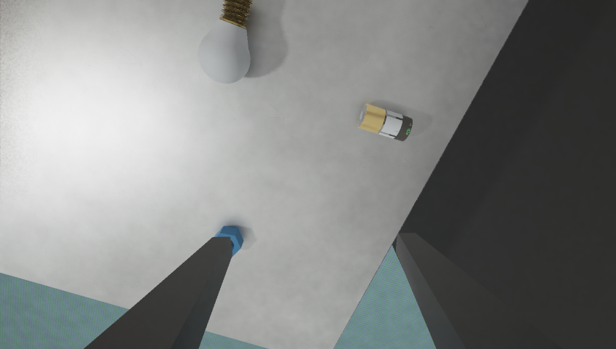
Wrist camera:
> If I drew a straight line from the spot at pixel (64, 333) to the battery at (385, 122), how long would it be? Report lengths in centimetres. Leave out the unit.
180.7
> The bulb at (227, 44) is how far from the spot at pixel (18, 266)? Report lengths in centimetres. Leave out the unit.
41.9
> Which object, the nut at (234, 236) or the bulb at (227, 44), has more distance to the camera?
nut
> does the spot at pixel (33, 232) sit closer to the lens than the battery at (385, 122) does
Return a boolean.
False
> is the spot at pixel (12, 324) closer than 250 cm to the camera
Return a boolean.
True
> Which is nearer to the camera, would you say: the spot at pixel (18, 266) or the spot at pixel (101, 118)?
spot at pixel (101, 118)
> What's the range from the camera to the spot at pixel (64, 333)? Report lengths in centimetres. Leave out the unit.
136.7
